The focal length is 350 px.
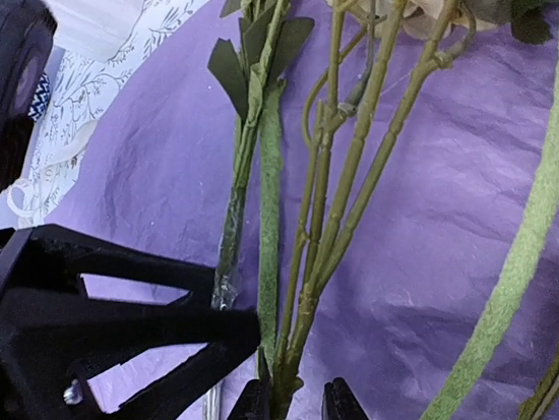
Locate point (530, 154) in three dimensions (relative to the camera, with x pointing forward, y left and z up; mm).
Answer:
(78, -70, 16)

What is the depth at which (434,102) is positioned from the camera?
9.8 centimetres

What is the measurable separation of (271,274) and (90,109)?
0.266m

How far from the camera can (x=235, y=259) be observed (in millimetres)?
133

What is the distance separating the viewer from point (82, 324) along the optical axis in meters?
0.068

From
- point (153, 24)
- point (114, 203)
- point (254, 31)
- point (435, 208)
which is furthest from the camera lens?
point (153, 24)

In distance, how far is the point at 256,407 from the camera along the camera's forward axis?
76 mm

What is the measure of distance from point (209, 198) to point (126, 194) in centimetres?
7.6

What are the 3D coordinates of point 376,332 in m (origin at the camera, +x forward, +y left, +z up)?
(0.098, -0.029, -0.037)

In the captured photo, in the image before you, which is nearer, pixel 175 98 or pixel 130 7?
pixel 175 98

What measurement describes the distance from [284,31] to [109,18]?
0.210 metres

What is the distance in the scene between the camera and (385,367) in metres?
0.094

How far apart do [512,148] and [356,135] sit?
0.159ft

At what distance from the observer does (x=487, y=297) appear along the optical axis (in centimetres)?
8.0

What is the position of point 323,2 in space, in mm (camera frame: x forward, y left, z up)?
(130, -18, 89)

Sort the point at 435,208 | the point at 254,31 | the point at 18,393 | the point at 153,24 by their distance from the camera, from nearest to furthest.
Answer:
the point at 18,393 < the point at 435,208 < the point at 254,31 < the point at 153,24

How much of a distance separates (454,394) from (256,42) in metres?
0.135

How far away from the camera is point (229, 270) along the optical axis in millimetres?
132

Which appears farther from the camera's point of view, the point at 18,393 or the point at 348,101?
the point at 348,101

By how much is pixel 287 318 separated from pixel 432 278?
53 millimetres

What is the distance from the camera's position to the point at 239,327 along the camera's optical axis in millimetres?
104

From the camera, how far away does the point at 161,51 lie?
196 millimetres

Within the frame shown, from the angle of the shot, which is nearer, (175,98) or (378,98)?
(378,98)
